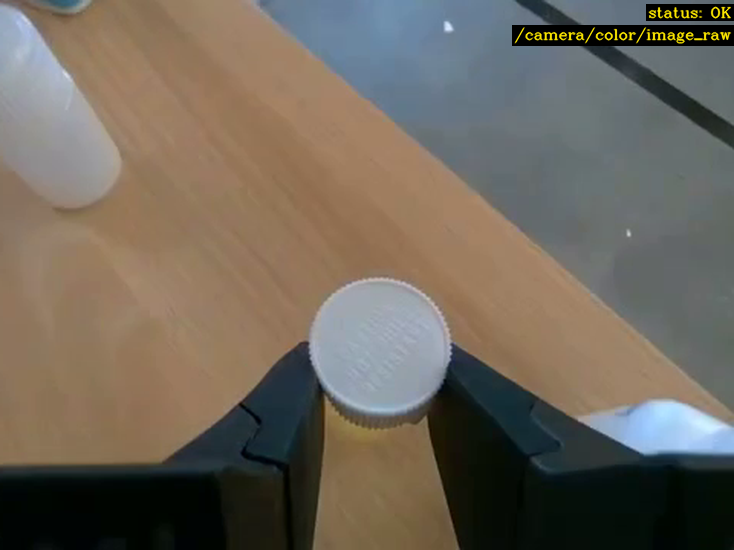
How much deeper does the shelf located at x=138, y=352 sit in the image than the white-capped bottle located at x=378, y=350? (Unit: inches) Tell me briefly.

Close to 2.6 inches.

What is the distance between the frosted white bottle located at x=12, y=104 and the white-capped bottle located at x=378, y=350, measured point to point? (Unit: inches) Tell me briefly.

It comes to 4.8 inches.

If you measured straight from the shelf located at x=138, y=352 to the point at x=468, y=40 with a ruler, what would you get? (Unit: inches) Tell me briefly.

About 63.7 inches apart.

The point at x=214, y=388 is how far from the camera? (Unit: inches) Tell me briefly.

It's roughly 6.0 inches from the lens.

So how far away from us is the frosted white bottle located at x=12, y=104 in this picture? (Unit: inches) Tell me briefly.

It's about 5.1 inches away.

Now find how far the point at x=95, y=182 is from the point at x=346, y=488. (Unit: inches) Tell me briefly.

Roughly 5.2 inches in a straight line.

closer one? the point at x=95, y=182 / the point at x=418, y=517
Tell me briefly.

Going with the point at x=418, y=517.

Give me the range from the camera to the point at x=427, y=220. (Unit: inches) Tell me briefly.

Approximately 7.1 inches.

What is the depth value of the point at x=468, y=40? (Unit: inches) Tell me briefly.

Roughly 60.6 inches from the viewpoint.

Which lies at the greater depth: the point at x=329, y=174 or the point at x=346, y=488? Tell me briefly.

The farther one is the point at x=329, y=174.

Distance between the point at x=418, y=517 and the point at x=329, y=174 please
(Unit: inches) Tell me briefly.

Straight line: 4.7 inches.

